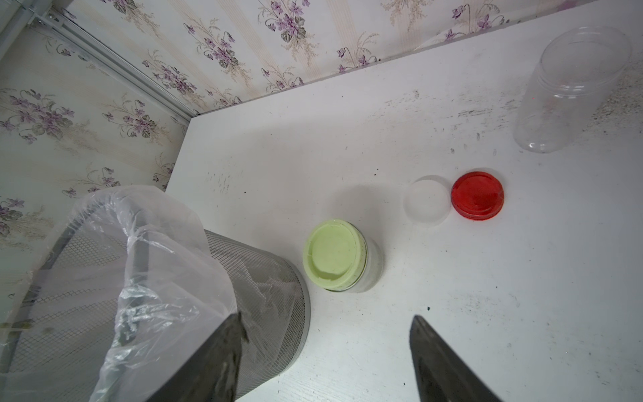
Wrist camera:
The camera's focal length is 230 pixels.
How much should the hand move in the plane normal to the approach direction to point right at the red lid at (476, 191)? Right: 210 mm / down: 43 mm.
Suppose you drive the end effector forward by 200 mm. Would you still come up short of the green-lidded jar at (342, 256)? Nope
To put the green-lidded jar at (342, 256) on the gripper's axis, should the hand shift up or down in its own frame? Down.
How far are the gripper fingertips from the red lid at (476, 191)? 310 mm.
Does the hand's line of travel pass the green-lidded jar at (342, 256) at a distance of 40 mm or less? Nope
